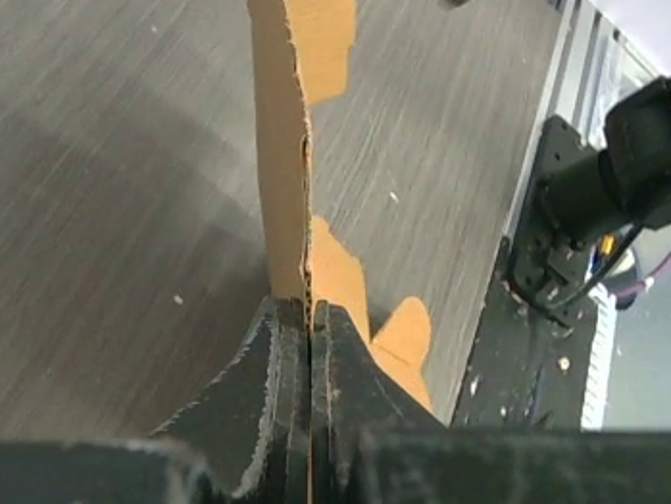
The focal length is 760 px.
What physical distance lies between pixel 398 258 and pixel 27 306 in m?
0.244

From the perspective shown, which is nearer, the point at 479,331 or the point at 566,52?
the point at 479,331

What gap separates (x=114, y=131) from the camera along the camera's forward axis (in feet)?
1.365

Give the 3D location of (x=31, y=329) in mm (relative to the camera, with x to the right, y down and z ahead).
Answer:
(-143, 36, 353)

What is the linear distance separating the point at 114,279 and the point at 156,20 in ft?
0.574

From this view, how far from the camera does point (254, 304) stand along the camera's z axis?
1.408ft

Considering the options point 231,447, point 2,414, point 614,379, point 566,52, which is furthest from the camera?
point 566,52

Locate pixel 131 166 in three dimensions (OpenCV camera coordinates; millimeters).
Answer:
(-113, -48, 415)

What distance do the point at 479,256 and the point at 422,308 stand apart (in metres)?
0.086

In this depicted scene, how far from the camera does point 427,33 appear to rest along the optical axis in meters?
0.622

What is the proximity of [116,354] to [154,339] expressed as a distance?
0.072ft

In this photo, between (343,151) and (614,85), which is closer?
(343,151)

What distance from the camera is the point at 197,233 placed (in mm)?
424

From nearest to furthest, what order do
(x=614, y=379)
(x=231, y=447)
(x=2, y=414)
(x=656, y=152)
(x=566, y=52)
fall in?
(x=231, y=447)
(x=2, y=414)
(x=656, y=152)
(x=614, y=379)
(x=566, y=52)

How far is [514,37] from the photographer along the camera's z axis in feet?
2.294

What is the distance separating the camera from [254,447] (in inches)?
3.02

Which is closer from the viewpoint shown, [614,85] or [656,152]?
[656,152]

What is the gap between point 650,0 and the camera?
0.791 m

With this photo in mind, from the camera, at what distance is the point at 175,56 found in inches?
18.09

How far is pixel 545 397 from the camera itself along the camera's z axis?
54.0cm

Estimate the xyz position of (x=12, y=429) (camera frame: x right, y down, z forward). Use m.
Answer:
(-0.143, 0.079, 0.333)

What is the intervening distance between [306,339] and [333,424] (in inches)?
1.35
